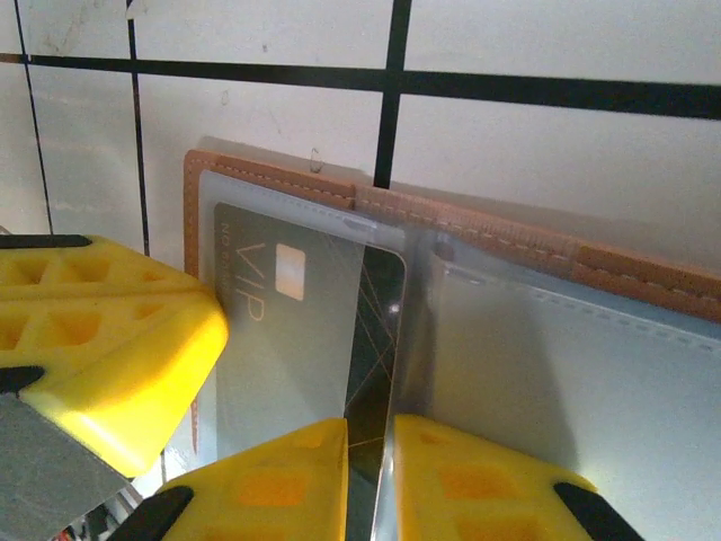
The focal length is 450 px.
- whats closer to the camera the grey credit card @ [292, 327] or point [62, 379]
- point [62, 379]
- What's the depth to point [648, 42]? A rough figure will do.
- 6 centimetres
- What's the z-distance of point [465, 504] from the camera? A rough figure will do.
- 6 centimetres
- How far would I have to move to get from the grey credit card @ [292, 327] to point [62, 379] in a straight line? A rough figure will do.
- 5 centimetres
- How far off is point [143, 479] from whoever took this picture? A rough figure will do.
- 21 centimetres
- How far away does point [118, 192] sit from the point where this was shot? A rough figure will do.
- 16 centimetres
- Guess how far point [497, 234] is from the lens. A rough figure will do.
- 7 centimetres
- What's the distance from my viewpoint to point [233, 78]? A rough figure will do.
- 11 centimetres
